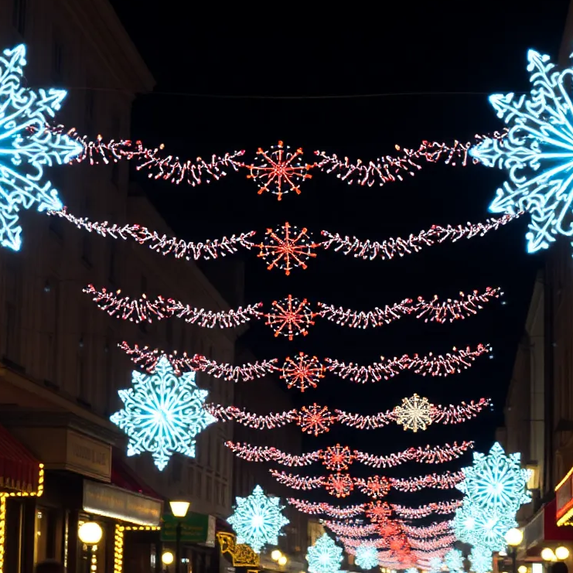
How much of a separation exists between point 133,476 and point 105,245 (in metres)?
6.72

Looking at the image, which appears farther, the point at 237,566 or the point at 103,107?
the point at 237,566

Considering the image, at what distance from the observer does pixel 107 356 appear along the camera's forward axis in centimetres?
4333

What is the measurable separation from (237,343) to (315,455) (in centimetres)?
1606

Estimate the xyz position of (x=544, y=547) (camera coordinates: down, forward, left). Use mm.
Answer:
(9154, 52840, -9049)

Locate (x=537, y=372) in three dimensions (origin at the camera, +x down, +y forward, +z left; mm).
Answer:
(3946, 68969, -11562)

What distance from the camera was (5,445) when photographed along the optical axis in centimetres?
2777

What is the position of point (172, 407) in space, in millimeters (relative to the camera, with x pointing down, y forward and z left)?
(3038, 37770, 2884)

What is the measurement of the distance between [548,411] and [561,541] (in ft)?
41.8

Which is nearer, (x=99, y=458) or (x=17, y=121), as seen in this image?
(x=17, y=121)

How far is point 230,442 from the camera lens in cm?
6155

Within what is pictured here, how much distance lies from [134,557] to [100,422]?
22.3 feet

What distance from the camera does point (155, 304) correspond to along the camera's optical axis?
45.9 metres

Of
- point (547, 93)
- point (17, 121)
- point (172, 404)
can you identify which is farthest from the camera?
point (172, 404)

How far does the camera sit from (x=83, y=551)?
3751 centimetres

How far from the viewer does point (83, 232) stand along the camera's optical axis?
129ft

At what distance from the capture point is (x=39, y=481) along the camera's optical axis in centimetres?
2883

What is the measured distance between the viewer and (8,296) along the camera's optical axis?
3266 cm

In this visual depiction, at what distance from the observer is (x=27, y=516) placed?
30944mm

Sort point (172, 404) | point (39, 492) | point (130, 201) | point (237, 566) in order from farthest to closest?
point (237, 566) > point (130, 201) > point (172, 404) > point (39, 492)

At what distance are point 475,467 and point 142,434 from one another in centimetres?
2629

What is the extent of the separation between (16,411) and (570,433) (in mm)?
23041

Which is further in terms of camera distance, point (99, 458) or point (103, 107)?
point (103, 107)
